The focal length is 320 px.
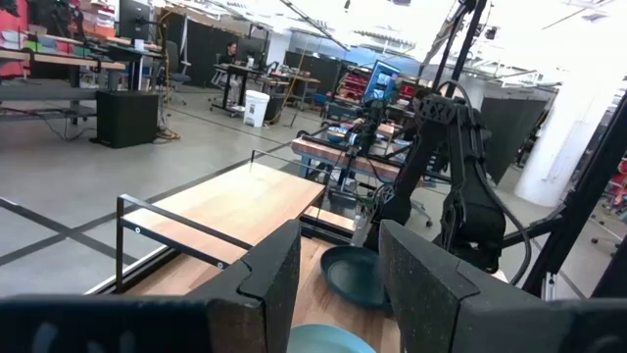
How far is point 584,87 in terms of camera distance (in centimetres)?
395.1

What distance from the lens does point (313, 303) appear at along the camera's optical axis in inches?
22.86

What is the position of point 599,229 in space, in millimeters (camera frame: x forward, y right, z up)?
(3931, 3551, -635)

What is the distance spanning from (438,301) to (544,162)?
5.27 meters

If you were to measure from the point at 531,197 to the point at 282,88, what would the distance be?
4.15 meters

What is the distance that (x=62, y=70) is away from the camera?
3.19m

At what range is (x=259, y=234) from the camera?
47.9 cm

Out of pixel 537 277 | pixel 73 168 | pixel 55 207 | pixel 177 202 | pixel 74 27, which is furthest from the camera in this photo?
pixel 74 27

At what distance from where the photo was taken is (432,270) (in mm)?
70

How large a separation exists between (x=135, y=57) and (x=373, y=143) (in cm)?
317.5

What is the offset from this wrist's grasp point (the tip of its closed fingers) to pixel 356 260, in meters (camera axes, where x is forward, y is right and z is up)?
(0.621, 0.083, -0.167)

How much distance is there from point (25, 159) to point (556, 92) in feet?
19.92

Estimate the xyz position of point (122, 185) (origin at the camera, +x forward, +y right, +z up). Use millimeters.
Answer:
(2626, -1604, -55)

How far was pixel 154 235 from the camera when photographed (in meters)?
0.42

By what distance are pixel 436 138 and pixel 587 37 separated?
489.3cm

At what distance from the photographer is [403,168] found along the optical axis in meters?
0.71

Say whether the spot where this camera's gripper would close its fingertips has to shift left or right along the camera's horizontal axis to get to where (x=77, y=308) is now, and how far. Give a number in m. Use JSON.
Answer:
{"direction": "left", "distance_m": 0.036}

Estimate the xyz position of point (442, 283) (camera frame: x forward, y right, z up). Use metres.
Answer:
(0.065, 0.026, -0.022)

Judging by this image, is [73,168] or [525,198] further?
[525,198]

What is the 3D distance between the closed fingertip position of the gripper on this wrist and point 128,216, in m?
0.43

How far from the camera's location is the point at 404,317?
8.5 cm

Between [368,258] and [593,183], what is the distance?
18.50 inches

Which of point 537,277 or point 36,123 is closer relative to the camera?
point 537,277

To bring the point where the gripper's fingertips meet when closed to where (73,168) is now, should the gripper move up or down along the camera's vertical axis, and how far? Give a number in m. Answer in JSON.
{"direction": "up", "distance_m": 0.113}

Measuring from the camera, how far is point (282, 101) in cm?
538.1

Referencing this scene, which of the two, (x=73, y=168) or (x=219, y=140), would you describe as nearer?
(x=73, y=168)

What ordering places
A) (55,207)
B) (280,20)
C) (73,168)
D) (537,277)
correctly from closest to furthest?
(537,277) → (55,207) → (73,168) → (280,20)
